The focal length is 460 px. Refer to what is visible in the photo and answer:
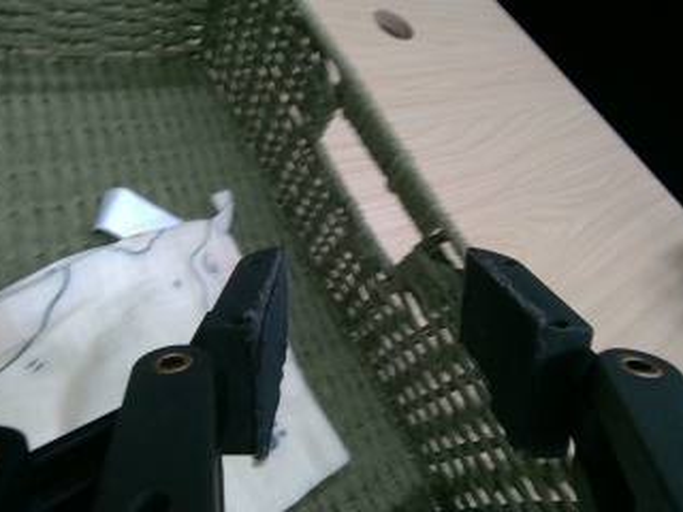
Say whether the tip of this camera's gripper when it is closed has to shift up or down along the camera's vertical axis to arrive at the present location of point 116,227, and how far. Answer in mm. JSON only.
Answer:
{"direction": "up", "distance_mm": 23}

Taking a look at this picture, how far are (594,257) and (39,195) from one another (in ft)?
1.461

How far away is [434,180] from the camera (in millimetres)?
396

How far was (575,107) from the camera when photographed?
590mm

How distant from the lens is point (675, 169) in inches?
31.32

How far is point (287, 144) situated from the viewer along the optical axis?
276 mm

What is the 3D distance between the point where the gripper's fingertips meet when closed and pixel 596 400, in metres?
0.056

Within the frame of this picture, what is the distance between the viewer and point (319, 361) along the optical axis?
0.263 m

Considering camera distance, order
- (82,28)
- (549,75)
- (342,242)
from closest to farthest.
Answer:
(342,242), (82,28), (549,75)

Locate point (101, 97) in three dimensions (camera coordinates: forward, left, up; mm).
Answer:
(295, 155, 103)

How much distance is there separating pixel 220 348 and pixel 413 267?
14.8cm

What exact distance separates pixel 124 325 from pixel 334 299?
11.5cm

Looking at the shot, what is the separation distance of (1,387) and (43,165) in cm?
13.1

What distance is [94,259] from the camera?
0.219 m

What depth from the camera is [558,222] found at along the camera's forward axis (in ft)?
1.448

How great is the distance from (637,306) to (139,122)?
441mm

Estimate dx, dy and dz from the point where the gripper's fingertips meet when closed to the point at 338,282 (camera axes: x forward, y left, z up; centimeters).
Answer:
(15.5, 1.0, -0.8)

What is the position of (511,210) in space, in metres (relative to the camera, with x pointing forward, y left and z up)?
(0.421, -0.154, 0.042)

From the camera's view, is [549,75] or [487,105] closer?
[487,105]

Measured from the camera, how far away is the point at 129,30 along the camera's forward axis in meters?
0.306

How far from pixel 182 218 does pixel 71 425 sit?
0.128 metres

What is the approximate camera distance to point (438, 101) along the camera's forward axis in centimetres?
46.5

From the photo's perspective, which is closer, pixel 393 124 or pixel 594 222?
pixel 393 124

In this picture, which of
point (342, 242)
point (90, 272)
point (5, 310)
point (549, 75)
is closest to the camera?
point (5, 310)

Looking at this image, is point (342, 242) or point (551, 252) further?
point (551, 252)

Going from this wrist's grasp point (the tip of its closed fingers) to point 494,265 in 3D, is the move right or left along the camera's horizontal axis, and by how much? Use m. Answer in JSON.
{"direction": "right", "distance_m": 0.022}

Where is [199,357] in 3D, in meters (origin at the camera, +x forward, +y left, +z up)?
(0.068, 0.021, -0.015)
